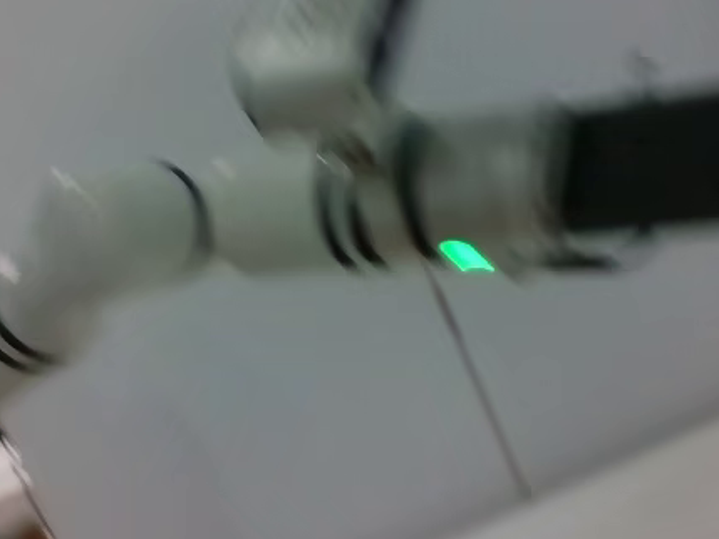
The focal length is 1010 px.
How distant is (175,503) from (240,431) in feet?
0.276

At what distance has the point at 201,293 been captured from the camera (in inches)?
35.02

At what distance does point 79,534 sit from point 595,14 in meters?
0.645

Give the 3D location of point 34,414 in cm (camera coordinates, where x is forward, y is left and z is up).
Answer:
(88.5, 28.4, -12.7)

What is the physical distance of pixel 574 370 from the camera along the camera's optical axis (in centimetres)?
89.9

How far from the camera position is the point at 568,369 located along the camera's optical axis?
0.899 m

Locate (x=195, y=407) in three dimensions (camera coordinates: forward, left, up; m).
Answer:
(0.887, 0.144, -0.121)

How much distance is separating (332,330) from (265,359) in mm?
64

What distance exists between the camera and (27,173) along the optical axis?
0.898 m

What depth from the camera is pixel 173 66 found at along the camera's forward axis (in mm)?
904

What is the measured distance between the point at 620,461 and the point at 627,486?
0.307 feet

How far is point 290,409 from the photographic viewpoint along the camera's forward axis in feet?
2.918

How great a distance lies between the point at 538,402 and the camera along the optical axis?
0.897 meters

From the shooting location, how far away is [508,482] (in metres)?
0.893

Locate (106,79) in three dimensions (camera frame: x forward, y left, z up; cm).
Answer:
(90.2, 22.7, 17.1)

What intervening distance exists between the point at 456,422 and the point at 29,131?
18.07 inches

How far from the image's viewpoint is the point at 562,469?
89.5 cm

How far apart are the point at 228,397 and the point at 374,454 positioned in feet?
0.449
